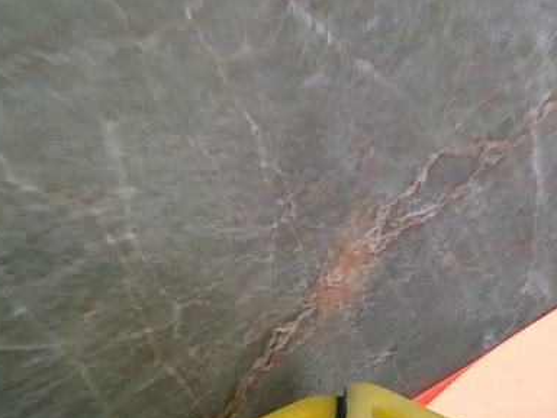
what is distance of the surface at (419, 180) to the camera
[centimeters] 10.6 centimeters
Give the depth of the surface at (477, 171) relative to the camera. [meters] 0.116 meters
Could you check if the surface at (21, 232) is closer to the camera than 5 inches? Yes
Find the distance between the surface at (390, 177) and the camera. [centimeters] 10.1 centimeters
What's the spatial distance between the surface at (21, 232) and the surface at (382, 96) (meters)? 0.059 meters
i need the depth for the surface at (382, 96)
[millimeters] 97 millimeters
